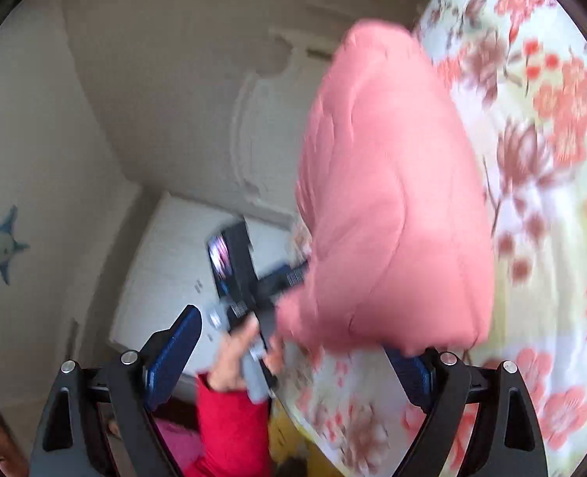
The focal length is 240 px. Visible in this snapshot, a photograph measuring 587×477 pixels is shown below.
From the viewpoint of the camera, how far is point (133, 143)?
6.092 ft

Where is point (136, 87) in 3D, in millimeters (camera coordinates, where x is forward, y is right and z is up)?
(1232, -1139, 1118)

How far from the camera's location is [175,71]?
111.6 cm

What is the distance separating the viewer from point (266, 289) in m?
0.295

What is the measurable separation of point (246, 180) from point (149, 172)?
1255mm

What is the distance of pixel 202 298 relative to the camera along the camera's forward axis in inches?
88.91

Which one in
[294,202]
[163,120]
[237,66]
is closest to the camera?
[237,66]

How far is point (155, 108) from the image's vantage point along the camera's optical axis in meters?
1.431

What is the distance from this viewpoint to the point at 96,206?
7.100 feet

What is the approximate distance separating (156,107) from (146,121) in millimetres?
240

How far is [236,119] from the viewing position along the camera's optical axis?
139.4 centimetres

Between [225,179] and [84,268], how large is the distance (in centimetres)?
216.2

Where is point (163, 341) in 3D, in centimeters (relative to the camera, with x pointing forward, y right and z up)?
(8.3, -5.3, -4.2)

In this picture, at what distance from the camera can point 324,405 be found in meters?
0.276

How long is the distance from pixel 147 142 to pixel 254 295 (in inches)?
87.55

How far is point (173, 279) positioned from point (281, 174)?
1536 mm

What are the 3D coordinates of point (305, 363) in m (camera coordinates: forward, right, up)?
(0.408, 0.024, -0.233)

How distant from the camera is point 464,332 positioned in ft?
0.220

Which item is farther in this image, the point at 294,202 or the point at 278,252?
the point at 278,252

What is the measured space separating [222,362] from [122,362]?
242 mm

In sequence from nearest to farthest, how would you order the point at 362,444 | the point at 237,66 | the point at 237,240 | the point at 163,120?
1. the point at 362,444
2. the point at 237,240
3. the point at 237,66
4. the point at 163,120

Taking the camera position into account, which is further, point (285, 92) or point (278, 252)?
point (278, 252)

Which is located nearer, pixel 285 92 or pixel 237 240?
pixel 237 240
